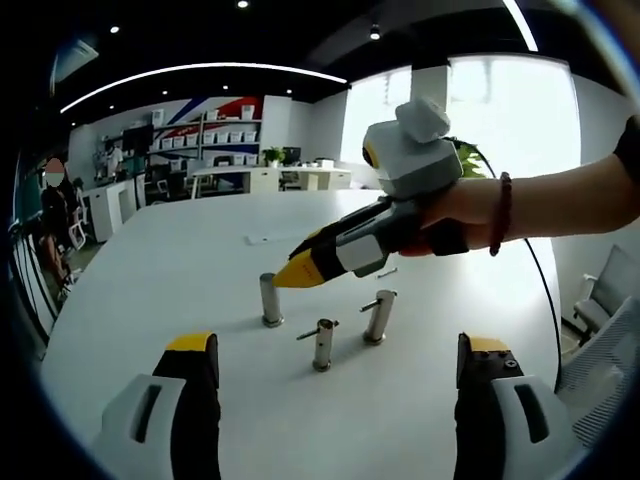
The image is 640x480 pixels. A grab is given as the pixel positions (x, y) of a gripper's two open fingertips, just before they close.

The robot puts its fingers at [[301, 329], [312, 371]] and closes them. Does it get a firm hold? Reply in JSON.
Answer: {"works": true}

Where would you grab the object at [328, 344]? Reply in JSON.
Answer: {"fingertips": [[298, 332], [343, 367]]}

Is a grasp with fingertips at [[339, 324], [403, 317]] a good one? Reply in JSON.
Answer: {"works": true}

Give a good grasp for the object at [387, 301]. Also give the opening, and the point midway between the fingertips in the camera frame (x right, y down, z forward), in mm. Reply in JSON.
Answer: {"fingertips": [[367, 300], [386, 336]], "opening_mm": 59, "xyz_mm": [46, 78, 213]}

